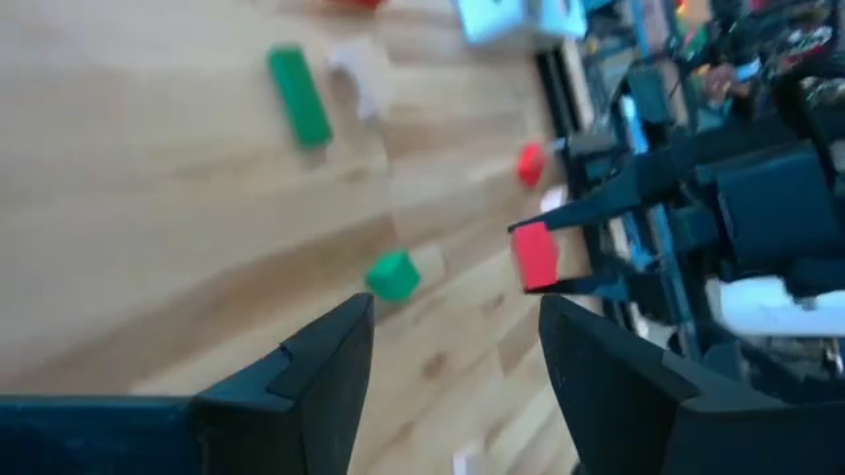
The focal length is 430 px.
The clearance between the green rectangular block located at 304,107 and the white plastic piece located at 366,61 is 3.1 cm.
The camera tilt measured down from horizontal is 43°.
